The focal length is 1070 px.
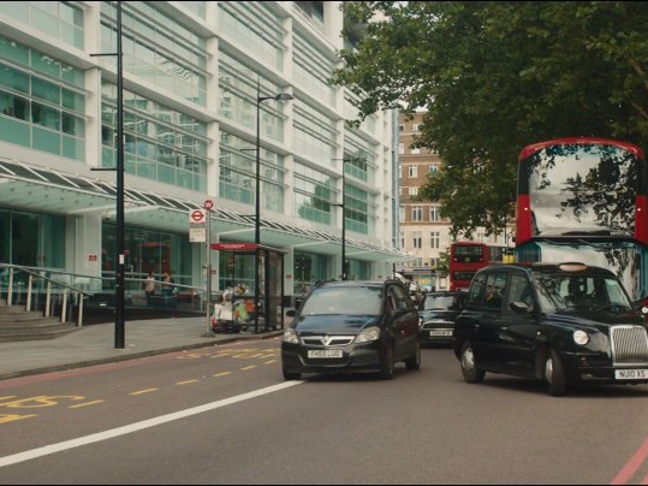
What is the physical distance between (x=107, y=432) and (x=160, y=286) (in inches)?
1163

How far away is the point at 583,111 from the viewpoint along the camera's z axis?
75.0 feet

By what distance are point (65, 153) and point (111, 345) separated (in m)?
15.6

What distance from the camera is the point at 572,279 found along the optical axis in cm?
1442

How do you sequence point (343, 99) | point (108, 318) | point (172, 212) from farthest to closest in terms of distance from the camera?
point (343, 99) > point (172, 212) > point (108, 318)

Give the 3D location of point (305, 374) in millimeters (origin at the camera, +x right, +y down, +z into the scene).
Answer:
(-281, 2071, 16837)

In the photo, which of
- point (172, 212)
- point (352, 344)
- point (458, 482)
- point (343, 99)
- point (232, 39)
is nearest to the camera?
point (458, 482)

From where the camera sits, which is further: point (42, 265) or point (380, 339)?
point (42, 265)

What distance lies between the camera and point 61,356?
20.8 m

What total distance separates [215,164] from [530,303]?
127 ft

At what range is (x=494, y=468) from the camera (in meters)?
8.01

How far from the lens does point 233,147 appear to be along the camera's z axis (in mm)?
55084

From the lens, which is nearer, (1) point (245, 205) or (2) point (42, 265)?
(2) point (42, 265)

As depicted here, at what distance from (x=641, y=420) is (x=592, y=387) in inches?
136

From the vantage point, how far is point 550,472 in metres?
7.85

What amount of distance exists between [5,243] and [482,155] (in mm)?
15617

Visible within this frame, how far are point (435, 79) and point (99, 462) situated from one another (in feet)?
56.2

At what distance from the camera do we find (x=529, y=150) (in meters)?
20.7

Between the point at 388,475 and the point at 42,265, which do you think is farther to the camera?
the point at 42,265

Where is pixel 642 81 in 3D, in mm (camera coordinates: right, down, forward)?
(4802, -2440, 15871)

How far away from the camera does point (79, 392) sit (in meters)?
14.6

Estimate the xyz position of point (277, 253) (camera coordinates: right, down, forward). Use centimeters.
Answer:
(-136, 30, 3121)

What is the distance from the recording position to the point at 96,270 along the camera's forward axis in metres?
39.9
